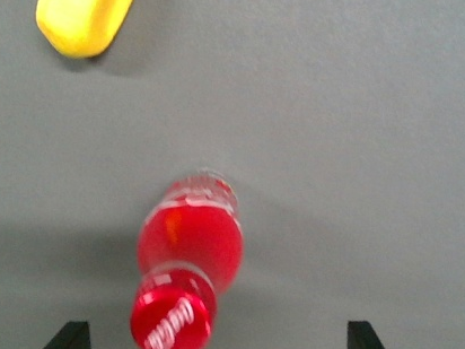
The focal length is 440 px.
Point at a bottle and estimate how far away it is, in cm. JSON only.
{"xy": [192, 238], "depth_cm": 17.8}
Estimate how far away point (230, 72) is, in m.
0.302
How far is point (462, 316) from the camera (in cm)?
34.3
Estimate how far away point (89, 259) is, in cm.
31.8
